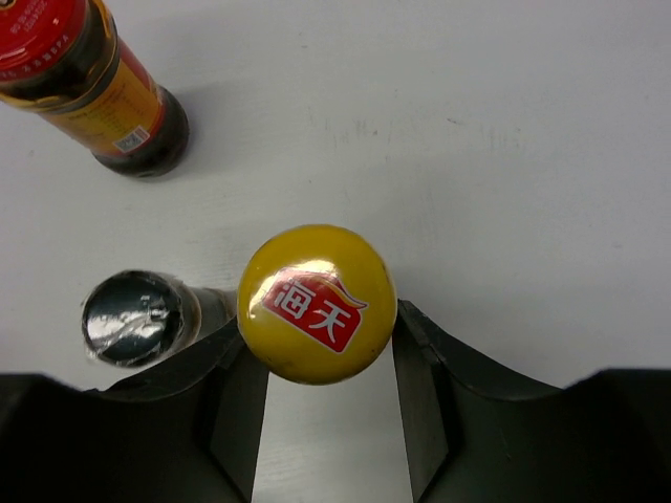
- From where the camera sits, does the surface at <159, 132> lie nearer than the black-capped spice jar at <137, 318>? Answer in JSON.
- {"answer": false}
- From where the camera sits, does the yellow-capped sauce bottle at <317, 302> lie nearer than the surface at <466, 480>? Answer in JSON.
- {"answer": false}
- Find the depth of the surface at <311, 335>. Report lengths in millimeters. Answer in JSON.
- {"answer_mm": 94}
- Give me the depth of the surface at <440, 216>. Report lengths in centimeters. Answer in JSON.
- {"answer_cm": 27.9}
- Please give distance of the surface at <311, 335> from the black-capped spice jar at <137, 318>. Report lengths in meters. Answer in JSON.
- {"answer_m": 0.105}
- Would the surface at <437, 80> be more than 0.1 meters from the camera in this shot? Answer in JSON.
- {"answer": true}
